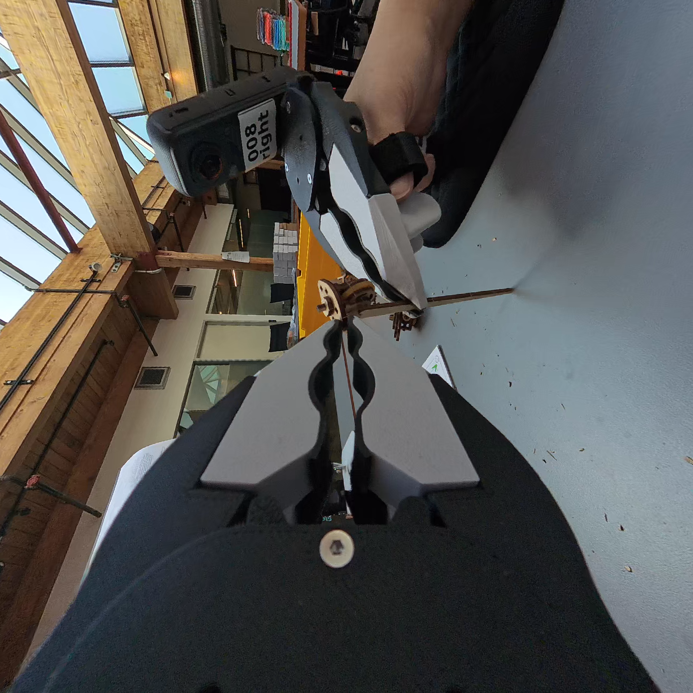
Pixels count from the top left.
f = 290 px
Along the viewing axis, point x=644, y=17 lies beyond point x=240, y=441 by two inches.
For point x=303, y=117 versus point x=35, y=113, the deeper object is point x=35, y=113.
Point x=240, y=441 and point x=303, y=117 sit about seven inches from each other.
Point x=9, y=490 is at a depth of one hundred five inches.
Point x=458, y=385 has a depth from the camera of ten inches.
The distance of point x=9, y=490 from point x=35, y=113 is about two hundred two inches.
